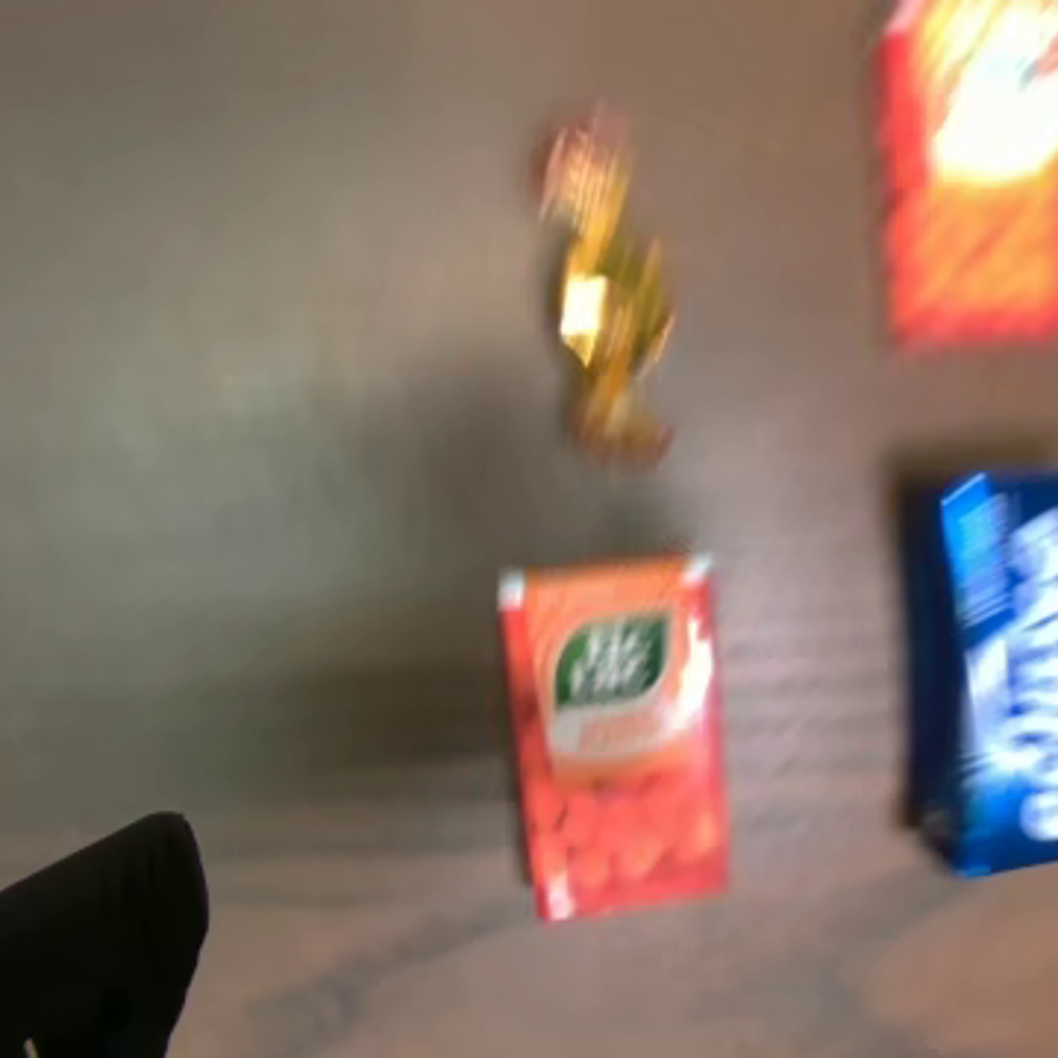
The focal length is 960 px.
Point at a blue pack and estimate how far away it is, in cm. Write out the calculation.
Position in the image: (1033, 674)
Edges: (1021, 468), (1021, 868)
Size in pixels = 868 - 468 = 400 px
Actual size: about 7.7 cm
Distance from the camera = focal length * actual size / size in pixels = 960 * 7.7 / 400 = 18.5 cm
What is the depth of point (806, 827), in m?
0.195
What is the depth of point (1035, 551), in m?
0.179
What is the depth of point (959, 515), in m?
0.177
